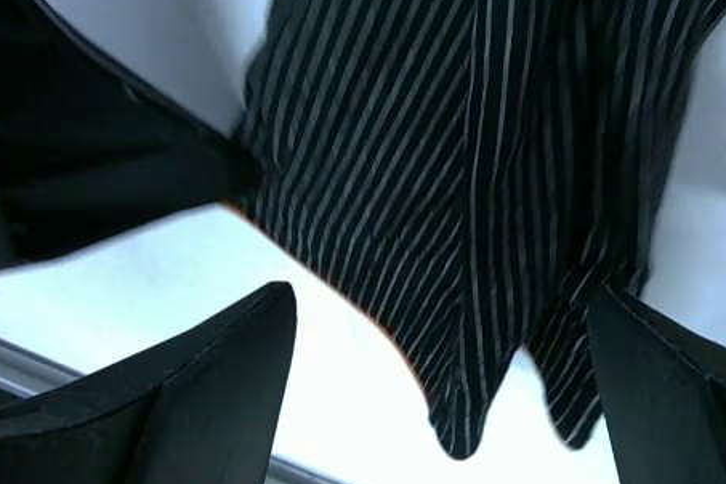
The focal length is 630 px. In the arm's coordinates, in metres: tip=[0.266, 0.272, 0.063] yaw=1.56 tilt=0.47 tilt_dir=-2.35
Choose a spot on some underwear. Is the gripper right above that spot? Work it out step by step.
Underwear: pixel (478, 66)
Where the gripper would land: (479, 204)
Offset right in the image: about -0.002 m
Offset up in the image: about 0.039 m
Image right, in the arm's axes = (cos(yaw), sin(yaw)) = (cos(1.56), sin(1.56)) = (0.011, 1.000)
Image up, in the arm's axes = (-sin(yaw), cos(yaw)) = (-1.000, 0.011)
Move = offset right * image right + offset up * image up = -0.002 * (0.011, 1.000) + 0.039 * (-1.000, 0.011) = (-0.039, -0.002) m
Target = tip + move = (0.266, 0.272) + (-0.039, -0.002) = (0.227, 0.270) m
Distance to move = sqrt((-0.039)^2 + (-0.002)^2) = 0.039 m
Lined up (within 0.02 m)? 0.039 >= 0.02, so no
